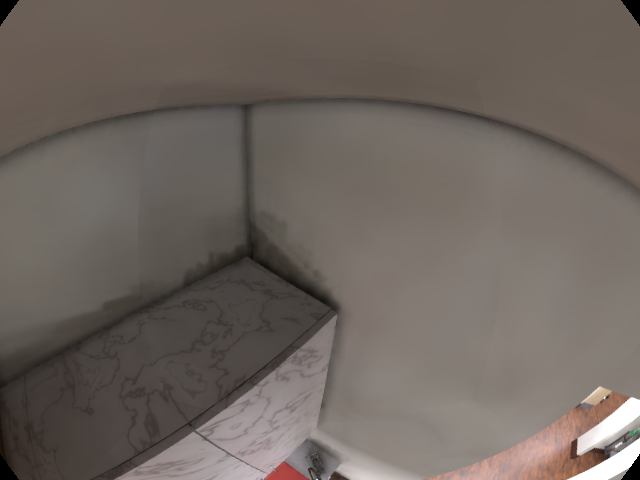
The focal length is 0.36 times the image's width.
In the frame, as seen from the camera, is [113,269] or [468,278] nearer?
[468,278]

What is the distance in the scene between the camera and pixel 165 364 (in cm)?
34.1

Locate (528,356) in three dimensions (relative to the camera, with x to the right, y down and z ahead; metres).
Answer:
(0.403, 0.225, 0.278)

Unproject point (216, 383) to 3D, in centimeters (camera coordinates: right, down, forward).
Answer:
(-18.7, 25.9, 33.4)

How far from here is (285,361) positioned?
40.3cm

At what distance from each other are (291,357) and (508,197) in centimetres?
47.0

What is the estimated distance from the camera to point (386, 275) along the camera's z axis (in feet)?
1.437

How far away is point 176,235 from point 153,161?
18.8 centimetres

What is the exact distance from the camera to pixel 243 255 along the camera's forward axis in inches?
27.38

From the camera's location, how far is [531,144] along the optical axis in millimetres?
204

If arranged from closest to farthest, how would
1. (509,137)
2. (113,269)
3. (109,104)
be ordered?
(109,104), (509,137), (113,269)

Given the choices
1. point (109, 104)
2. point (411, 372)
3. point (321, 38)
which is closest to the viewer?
point (321, 38)

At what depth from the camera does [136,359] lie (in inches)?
12.95

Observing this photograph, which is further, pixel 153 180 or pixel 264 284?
pixel 264 284

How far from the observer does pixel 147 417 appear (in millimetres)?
235

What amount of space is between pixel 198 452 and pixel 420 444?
2.490ft

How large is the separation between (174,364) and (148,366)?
61mm

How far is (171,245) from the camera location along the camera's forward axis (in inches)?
19.11

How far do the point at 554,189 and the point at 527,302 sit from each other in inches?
7.43

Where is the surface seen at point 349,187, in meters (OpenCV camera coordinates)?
(0.055, -0.098, 0.422)

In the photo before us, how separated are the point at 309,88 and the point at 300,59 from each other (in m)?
0.158

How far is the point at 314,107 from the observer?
40.1cm

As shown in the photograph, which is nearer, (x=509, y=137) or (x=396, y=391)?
(x=509, y=137)
